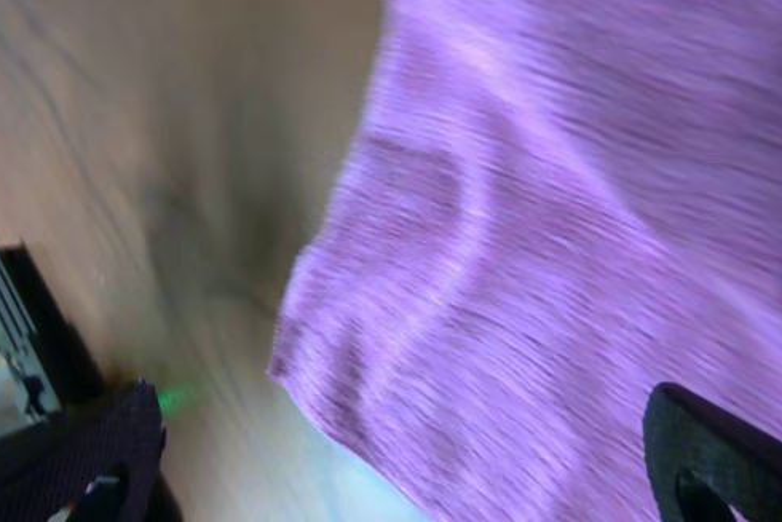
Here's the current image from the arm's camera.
the purple fabric at (x=618, y=224) relative to gripper (centimeters; positive means left and up and forward)	[-7.0, 0.6, 7.8]
